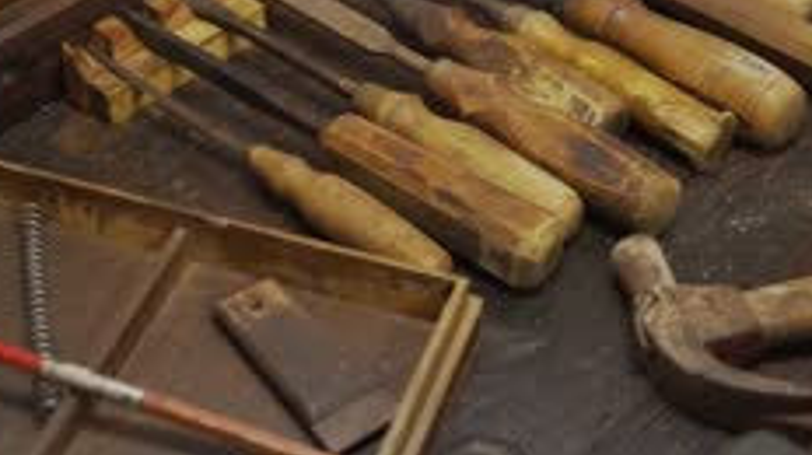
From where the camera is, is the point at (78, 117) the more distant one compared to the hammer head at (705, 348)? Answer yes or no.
Yes.
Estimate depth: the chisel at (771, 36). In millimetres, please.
1075
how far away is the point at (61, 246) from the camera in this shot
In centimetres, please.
98.5
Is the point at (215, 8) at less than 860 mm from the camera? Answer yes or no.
No.
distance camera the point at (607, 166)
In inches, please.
39.4
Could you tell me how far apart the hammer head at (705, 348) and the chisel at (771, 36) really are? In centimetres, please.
18.8
